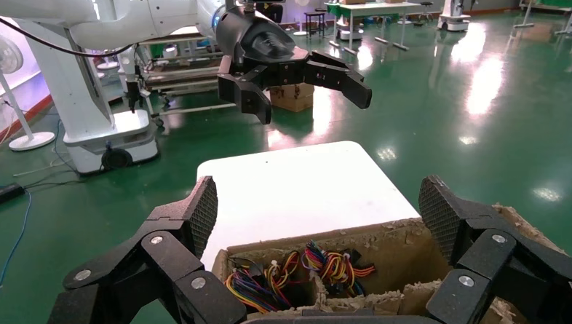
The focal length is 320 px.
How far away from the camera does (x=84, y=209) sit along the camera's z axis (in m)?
1.73

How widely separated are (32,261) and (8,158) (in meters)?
1.15

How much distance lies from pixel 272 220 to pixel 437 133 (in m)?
1.68

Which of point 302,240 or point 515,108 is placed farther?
point 515,108

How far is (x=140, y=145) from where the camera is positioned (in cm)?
201.3

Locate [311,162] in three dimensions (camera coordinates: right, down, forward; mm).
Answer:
(84, 2, 1018)

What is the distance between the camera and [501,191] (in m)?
1.59

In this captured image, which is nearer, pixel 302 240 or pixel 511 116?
pixel 302 240

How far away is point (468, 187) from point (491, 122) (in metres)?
0.83

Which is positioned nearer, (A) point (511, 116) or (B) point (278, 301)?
(B) point (278, 301)

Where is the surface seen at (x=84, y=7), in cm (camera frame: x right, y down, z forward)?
(-27.2, -20.8, 43.7)

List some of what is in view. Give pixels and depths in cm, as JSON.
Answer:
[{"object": "table", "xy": [306, 186], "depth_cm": 91.0}]

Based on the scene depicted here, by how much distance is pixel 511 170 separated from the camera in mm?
1716

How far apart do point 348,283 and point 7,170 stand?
2.52 m

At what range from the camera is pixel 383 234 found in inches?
16.00

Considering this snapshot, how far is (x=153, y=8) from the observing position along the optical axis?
450 mm

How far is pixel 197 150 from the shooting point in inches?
84.07

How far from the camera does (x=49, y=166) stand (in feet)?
6.89
